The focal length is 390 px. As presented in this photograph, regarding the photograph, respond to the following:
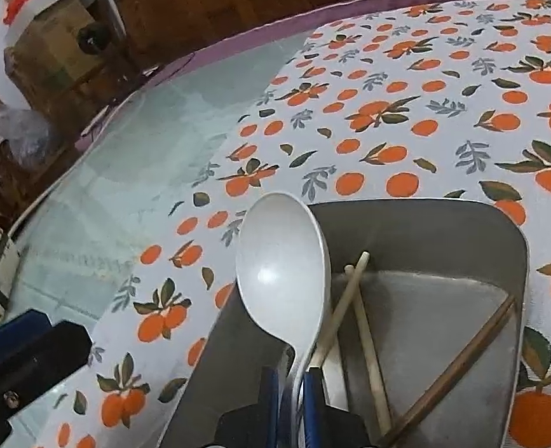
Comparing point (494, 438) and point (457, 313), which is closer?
point (494, 438)

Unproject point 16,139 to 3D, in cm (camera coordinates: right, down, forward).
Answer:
(-120.8, -44.4, 152.2)

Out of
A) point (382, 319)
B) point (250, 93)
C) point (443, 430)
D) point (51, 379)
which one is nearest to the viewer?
point (51, 379)

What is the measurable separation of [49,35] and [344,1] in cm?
134.3

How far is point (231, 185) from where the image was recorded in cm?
34.3

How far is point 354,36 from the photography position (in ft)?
1.606

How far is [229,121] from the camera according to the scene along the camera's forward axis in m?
0.470

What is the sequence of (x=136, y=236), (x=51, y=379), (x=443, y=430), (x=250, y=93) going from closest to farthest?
(x=51, y=379) < (x=443, y=430) < (x=136, y=236) < (x=250, y=93)

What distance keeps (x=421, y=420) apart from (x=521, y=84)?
278mm

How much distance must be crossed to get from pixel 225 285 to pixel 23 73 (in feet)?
6.329

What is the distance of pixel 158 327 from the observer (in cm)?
26.8

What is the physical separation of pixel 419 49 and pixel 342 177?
21.7 cm

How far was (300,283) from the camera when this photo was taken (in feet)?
0.486

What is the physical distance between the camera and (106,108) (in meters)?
1.519

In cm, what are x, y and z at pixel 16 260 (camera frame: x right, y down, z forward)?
(-44.4, 4.5, 56.5)

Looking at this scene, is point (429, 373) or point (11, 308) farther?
point (11, 308)

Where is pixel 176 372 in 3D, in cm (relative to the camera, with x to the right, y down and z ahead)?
(-6.4, 9.2, 23.0)

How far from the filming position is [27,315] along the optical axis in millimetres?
154

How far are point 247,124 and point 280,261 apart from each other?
0.987ft

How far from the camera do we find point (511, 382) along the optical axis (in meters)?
0.133

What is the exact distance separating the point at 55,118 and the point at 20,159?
25.3 cm

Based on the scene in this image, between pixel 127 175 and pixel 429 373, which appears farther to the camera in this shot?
pixel 127 175

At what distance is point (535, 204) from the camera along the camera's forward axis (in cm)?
18.8
